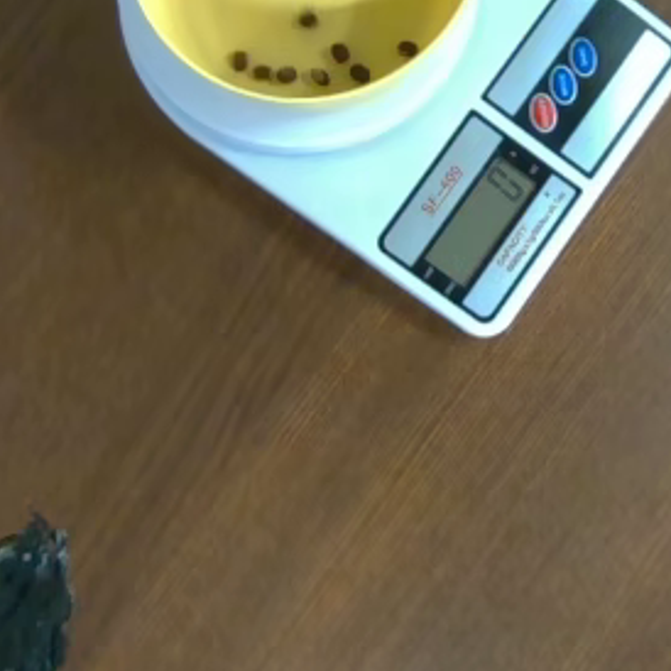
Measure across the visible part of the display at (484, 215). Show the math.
True size ≈ 5.0 cm
Opposite edges: (444, 272), (517, 170)
Size in the image = √((517 - 444)² + (272 - 170)²) = 125 px
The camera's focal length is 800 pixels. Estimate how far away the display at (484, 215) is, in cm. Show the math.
Depth = focal length × true size / size in the image = 800 × 5.0 / 125 = 32.0 cm
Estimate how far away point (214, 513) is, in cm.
32.5
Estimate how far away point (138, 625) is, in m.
0.321
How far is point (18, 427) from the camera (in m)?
0.329
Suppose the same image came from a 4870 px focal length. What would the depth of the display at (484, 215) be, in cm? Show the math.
Depth = focal length × true size / size in the image = 4870 × 5.0 / 125 = 194.8 cm
